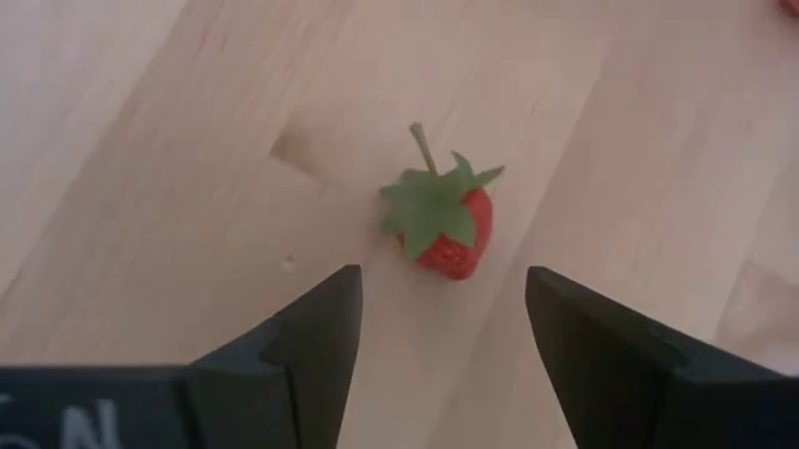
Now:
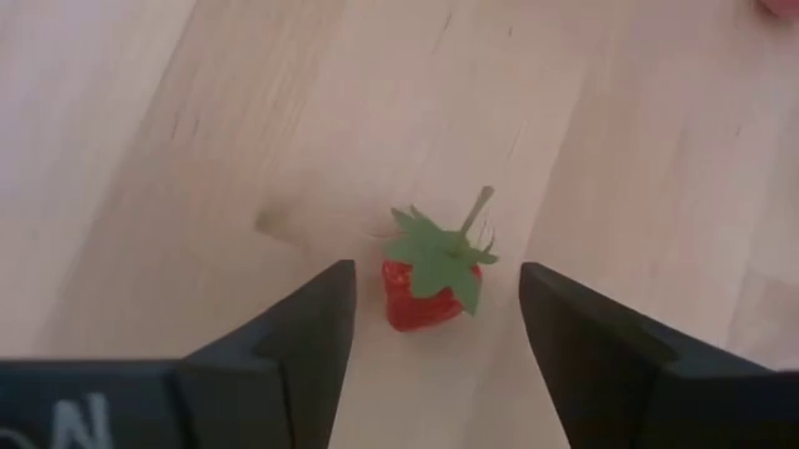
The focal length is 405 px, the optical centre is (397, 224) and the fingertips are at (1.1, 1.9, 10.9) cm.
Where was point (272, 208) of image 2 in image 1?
[293, 134]
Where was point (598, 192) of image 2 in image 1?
[608, 172]
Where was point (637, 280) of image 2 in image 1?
[634, 265]
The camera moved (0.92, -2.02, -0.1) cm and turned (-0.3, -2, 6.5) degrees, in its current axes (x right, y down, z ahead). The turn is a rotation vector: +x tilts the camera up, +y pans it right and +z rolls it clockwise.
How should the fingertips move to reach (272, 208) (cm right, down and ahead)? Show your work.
In image 1: (293, 134)
Lens distortion: small
Corrected for the turn = (293, 134) rotated by (0.3, 2, -6.5) degrees = (298, 144)
Shift in y = 144 - 208 = -64 px
Pixels from centre = 144 - 224 = -80 px
Depth = (focal length * move down - pixels from centre * move ahead) / shift = (405 * (-2.02) - (-80) * (-0.1)) / (-64) = (-818.1 - 8) / (-64) = -826.1 / (-64) = 12.9 cm
Right of the camera = (x - centre x) * depth / focal length = (272 - 397) * 12.9 / 405 = -4.0 cm
Down from the camera = (y - centre y) * depth / focal length = (208 - 224) * 12.9 / 405 = -0.5 cm
From the fingertips = (right, down, depth) - fingertips = (-4.0, -0.5, 12.9) - (1.1, 1.9, 10.9) = (-5.1, -2.4, 2.0) cm
Between the fingers? no
